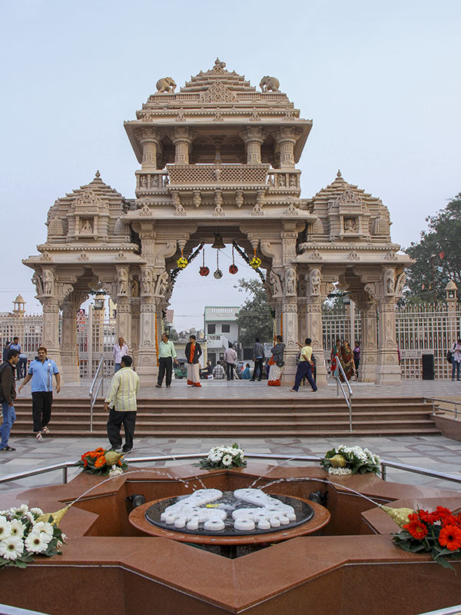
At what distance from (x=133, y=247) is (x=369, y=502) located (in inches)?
497

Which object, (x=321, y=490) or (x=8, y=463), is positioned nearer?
(x=321, y=490)

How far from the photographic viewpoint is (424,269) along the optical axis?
36.3m

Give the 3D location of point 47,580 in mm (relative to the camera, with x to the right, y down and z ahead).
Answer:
(-981, 1463, 2814)

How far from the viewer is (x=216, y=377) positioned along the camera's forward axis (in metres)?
28.1

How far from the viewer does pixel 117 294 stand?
15.6m

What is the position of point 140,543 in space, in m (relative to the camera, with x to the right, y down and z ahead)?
(-0.53, 1.40, 3.11)

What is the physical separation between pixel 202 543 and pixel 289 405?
790 centimetres

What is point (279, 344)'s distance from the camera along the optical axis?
14617 mm

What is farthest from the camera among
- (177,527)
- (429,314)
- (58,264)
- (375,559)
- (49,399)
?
(429,314)

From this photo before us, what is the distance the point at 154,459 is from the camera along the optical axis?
4.67 m

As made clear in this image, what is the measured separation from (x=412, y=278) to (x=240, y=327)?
14710mm

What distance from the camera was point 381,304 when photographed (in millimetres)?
15969

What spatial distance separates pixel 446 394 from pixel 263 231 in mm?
6907

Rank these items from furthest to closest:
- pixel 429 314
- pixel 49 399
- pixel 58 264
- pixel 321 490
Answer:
pixel 429 314, pixel 58 264, pixel 49 399, pixel 321 490

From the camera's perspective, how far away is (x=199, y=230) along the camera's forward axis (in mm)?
16922

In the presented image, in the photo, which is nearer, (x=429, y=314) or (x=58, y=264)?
(x=58, y=264)

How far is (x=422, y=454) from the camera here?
8133mm

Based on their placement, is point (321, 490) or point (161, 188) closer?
point (321, 490)

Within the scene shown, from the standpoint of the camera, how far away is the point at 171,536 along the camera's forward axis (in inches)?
133

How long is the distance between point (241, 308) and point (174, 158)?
27040mm

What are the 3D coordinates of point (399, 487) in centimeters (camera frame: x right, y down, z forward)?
(138, 147, 429)

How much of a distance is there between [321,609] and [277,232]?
13.9 m
